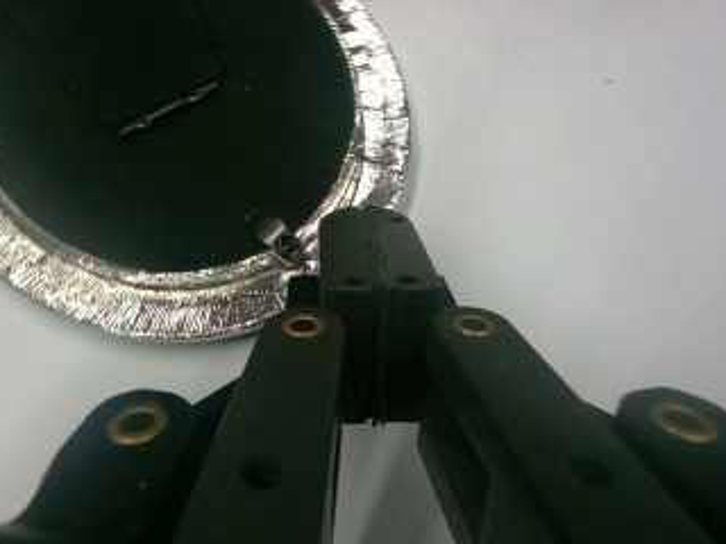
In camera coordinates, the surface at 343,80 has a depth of one hundred thirty-one millimetres.
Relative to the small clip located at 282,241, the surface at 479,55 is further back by thirty-eight millimetres.
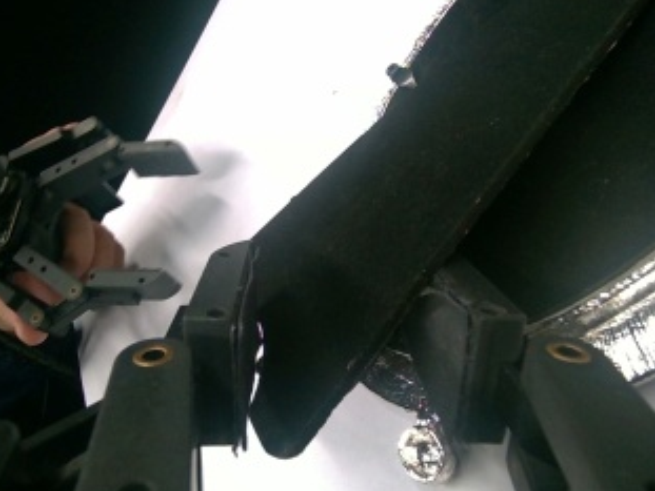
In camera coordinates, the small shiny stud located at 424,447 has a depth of one hundred eight millimetres.
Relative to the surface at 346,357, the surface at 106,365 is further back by two hundred eleven millimetres.
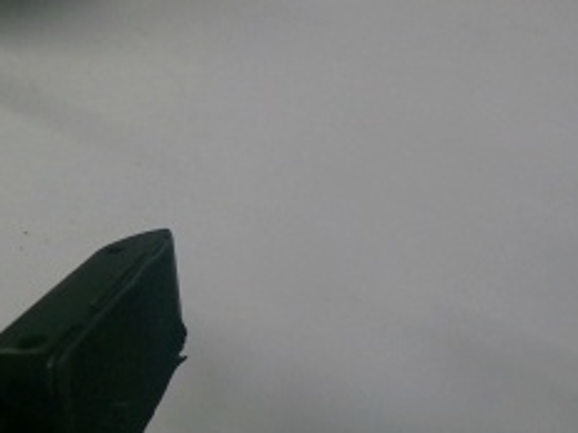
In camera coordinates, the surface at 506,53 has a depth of two hundred seventy-eight millimetres.
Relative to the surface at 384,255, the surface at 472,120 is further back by fifty-nine millimetres.
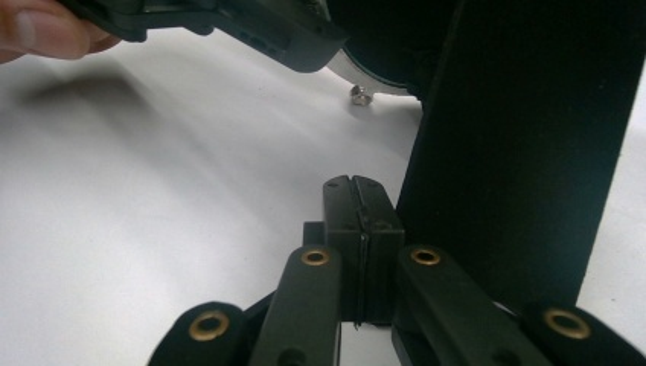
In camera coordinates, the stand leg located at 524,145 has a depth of one hundred five millimetres.
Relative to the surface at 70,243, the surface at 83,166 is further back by twenty-three millimetres.
